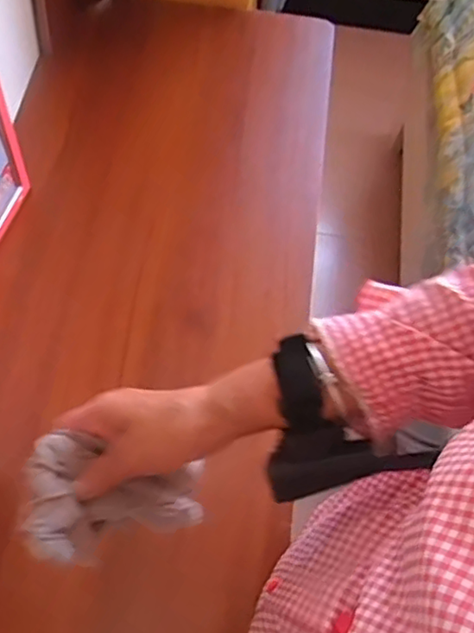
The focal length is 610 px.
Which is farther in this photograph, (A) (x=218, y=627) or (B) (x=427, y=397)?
(A) (x=218, y=627)

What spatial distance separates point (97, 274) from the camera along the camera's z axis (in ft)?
2.53

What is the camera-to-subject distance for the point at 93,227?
0.80m

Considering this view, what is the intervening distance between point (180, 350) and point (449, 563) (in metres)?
0.51

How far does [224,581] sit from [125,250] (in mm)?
421

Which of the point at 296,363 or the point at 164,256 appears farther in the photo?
the point at 164,256

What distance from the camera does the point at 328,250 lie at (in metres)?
1.73

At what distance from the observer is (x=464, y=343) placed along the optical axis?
0.37m

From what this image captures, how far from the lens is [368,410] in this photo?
0.39 metres

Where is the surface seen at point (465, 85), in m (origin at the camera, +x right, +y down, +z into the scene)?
(0.443, -0.447, 1.296)

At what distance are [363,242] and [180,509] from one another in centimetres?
142.8

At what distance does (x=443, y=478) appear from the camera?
0.918 ft

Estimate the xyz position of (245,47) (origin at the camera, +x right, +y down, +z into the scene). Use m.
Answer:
(0.008, -0.400, 0.956)

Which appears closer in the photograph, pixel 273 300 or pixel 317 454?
pixel 317 454

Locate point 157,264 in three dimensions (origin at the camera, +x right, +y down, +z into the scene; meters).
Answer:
(-0.104, -0.064, 0.781)

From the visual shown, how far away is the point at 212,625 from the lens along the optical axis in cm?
58.7

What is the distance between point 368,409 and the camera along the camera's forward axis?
38.6cm

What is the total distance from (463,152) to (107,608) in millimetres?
1033

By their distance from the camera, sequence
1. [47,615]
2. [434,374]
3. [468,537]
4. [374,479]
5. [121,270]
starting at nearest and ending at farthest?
[468,537], [434,374], [374,479], [47,615], [121,270]

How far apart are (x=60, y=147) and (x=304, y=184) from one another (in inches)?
13.38

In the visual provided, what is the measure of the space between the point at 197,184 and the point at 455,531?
2.113 feet

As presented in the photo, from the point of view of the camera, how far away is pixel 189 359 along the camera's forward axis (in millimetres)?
723

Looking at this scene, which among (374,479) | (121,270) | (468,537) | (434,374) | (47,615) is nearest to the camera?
(468,537)
